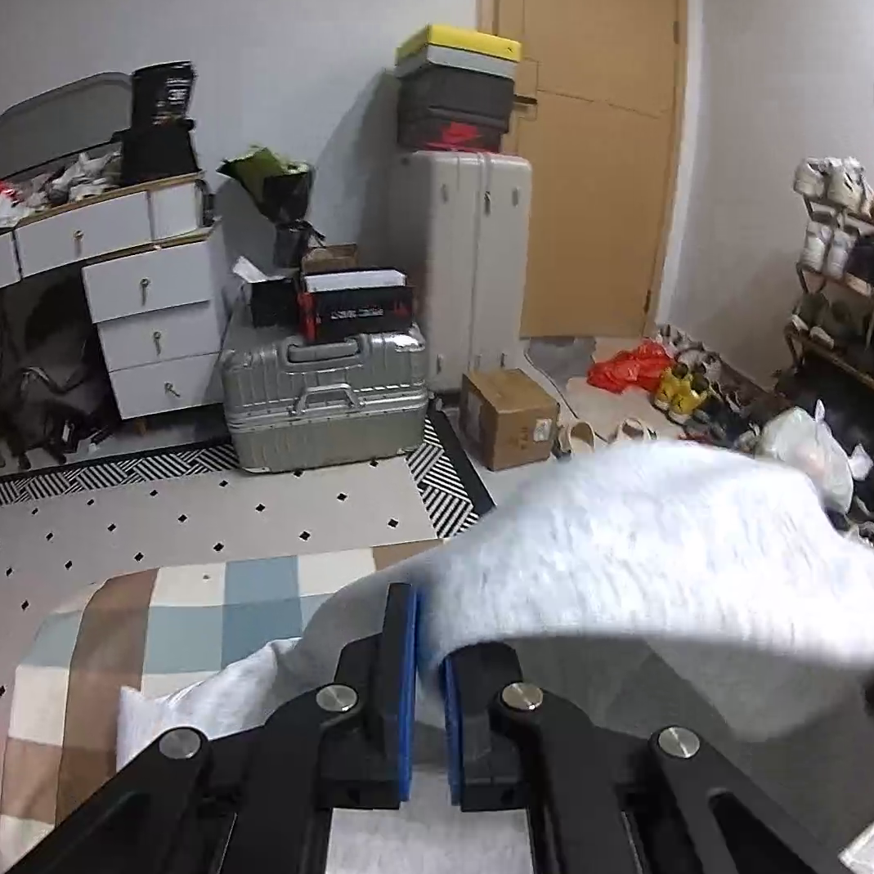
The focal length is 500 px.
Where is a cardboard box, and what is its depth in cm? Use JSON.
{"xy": [508, 420], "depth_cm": 108.9}
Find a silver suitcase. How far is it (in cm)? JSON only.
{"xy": [328, 400], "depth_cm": 105.6}
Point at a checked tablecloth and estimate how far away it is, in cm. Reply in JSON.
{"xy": [197, 612], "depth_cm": 28.1}
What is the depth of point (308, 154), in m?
1.260
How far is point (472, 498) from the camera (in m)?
1.077
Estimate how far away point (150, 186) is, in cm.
88.6
